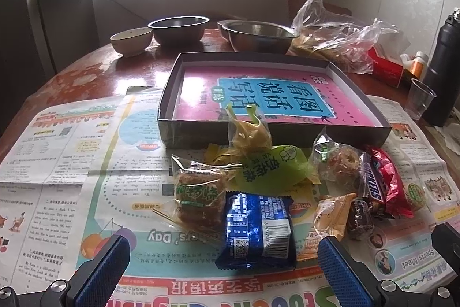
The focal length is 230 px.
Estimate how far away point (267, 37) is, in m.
0.372
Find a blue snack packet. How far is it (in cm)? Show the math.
Pixel: (259, 226)
Edges: (225, 230), (292, 230)
Size in the image = 292 - 225 = 67 px
True size ~ 5.0 cm
Distance from the camera = focal length * true size / size in the image = 230 * 5.0 / 67 = 17.2 cm
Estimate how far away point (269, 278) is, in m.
0.160
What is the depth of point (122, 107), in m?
0.307
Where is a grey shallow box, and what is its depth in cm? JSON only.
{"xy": [178, 134], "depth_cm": 23.4}
